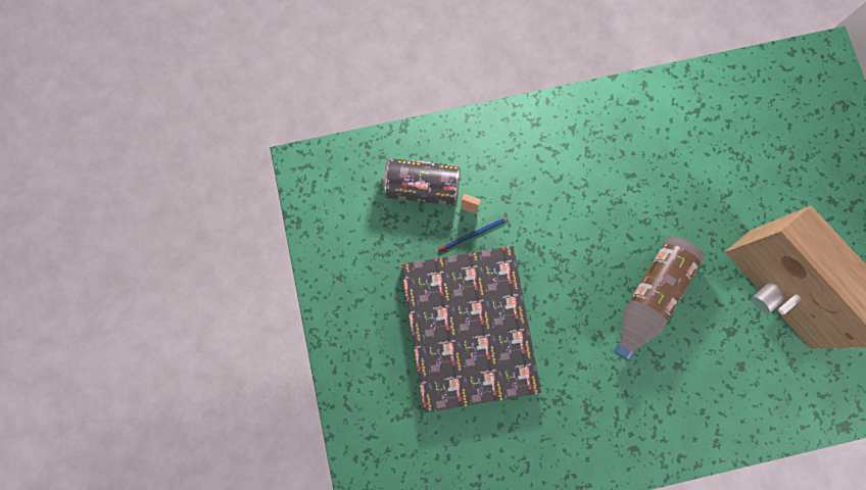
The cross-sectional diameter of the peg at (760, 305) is 3.4 cm.
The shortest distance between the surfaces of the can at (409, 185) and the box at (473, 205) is 0.7 cm.
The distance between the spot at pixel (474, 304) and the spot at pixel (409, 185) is 21.8 cm.
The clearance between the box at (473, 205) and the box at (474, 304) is 6.9 cm.
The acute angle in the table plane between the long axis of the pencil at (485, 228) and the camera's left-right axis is 25 degrees.
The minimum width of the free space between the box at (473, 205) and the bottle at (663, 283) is 28.5 cm.
